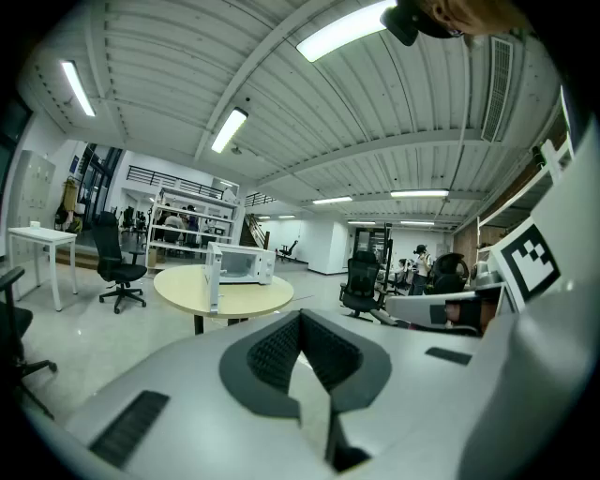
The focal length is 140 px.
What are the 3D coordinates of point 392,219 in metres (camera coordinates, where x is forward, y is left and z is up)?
(4.755, -3.514, 0.769)

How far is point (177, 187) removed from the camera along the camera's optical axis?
7.800 feet

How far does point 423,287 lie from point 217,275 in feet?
10.20

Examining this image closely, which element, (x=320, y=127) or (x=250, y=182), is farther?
(x=250, y=182)

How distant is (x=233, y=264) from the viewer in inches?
43.23

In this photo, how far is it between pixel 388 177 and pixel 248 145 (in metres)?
3.07

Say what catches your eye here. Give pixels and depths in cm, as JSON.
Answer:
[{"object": "microwave", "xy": [241, 264], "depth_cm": 113.0}]

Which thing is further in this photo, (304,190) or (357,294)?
(304,190)

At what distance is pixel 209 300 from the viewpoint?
49.4cm

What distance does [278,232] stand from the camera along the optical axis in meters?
6.17

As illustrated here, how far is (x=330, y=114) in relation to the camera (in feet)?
5.04

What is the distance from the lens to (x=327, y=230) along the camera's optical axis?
17.497 ft

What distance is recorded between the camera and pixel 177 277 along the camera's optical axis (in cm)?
72.9

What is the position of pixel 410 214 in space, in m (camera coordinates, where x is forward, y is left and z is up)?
(4.366, -4.061, 0.952)

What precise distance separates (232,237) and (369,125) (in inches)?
145.63

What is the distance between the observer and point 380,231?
5044 millimetres

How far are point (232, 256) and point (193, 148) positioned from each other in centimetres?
317.9

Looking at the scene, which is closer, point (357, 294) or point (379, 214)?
point (357, 294)
